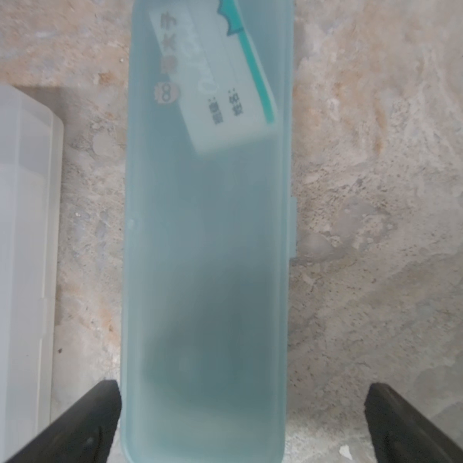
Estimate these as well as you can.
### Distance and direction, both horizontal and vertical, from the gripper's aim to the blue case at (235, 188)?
Left 0.4 cm and up 5.5 cm.

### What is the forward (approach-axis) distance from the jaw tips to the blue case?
5.1 cm.

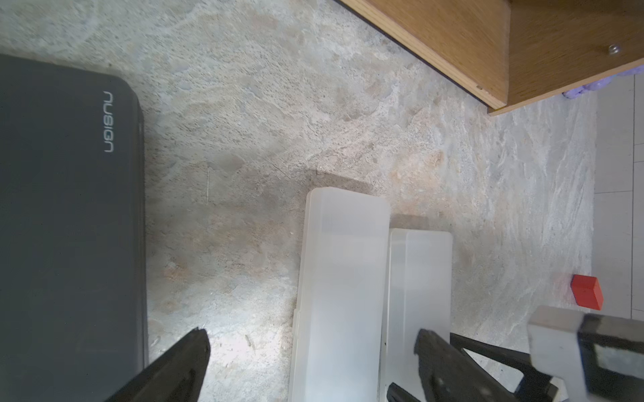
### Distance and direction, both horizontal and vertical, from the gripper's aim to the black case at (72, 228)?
Left 10.7 cm and up 3.6 cm.

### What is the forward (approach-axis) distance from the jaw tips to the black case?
2.3 cm.

